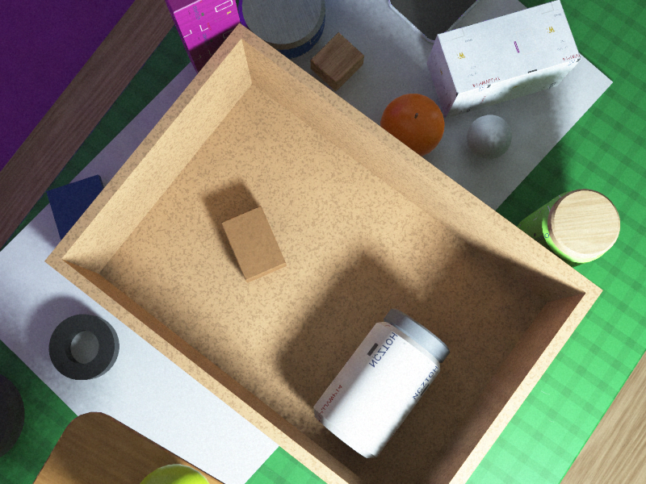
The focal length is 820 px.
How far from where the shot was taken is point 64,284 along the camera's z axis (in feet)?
2.608

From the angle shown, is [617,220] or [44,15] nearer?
[617,220]

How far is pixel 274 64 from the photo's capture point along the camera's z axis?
2.320 ft

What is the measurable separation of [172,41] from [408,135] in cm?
26.3

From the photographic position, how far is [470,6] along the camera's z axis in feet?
2.721

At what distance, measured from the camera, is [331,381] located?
30.74 inches

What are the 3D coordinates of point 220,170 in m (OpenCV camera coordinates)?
(-0.100, -0.070, 0.809)

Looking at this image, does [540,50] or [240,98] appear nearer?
[540,50]

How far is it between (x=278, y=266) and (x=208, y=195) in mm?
103

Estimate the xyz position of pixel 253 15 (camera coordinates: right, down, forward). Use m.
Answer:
(-0.068, -0.220, 0.798)

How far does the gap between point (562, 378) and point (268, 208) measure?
1.072 feet

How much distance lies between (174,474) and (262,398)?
0.623 feet

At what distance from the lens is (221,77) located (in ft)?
2.390

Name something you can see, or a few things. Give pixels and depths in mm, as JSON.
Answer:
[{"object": "block", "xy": [337, 61], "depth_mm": 801}, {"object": "box", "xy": [253, 244], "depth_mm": 775}]

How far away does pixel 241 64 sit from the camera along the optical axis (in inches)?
29.61

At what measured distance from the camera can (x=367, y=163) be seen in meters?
0.791

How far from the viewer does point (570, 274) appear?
0.679 m

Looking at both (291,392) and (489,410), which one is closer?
(489,410)
